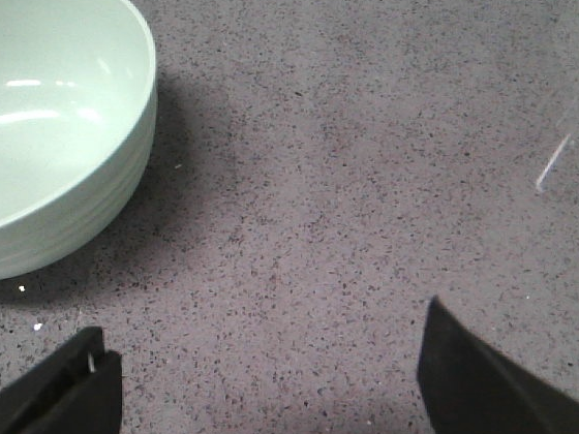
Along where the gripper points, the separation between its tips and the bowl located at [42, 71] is 25.3cm.
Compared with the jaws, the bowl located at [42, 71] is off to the left.
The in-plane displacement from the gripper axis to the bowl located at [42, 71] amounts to 14.6cm to the left and 4.4cm up.
